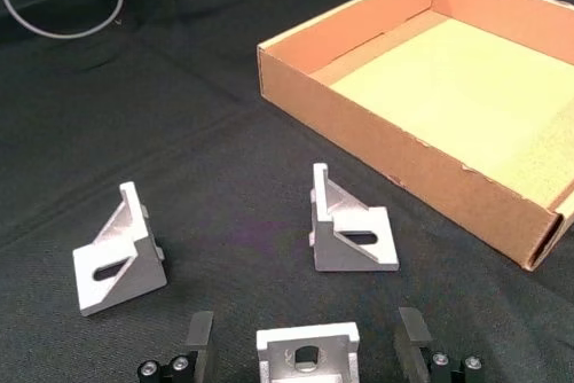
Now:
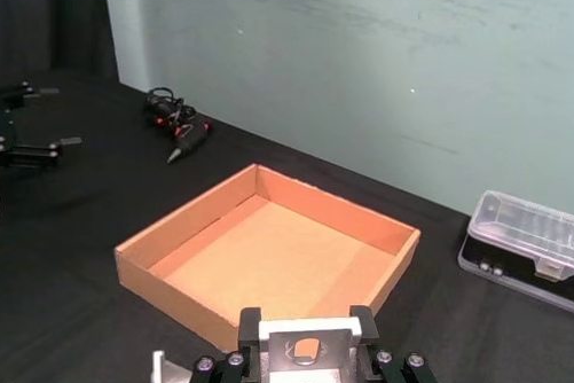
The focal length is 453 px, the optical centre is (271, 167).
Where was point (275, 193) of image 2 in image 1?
[460, 5]
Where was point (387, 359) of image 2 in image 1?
on the gripper
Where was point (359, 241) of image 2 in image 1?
out of view
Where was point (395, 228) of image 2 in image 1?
out of view
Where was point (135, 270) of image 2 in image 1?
[285, 72]
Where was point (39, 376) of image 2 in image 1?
[169, 186]
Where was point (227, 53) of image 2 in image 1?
out of view
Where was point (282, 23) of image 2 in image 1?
out of view
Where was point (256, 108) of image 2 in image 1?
out of view
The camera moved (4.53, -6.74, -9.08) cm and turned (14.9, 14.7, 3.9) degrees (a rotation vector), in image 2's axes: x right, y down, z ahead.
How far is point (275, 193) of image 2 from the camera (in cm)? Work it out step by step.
Match in image 1: (460, 5)
Lens distortion: small
Without the rotation = (460, 5) rotated by (-14.9, -14.7, -3.9) degrees = (321, 128)
Disparity in y = 128 - 193 = -65 px
Pixels from centre = 128 - 167 = -39 px
Depth = (focal length × move down - pixels from centre × move ahead) / disparity = (453 × (-6.74) - (-39) × (-9.08)) / (-65) = (-3053.22 - 354.12) / (-65) = -3407.34 / (-65) = 52.4 cm
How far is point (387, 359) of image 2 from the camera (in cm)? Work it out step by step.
Match in image 1: it moves with the camera, so can't triangulate
Depth ≈ 13.6 cm
